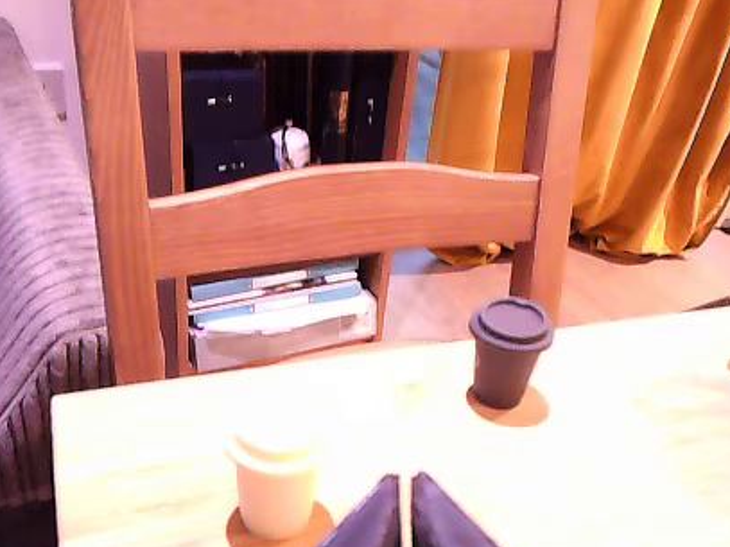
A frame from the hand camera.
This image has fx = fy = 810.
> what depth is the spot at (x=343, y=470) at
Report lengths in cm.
31.4 centimetres.
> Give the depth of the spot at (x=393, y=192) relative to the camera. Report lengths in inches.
21.4 inches.
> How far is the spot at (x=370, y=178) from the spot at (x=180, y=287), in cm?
86.8 centimetres.
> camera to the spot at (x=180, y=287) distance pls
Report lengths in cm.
134.1 centimetres.
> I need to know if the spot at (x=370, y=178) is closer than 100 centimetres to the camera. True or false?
True.
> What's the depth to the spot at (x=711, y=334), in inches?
16.9 inches.
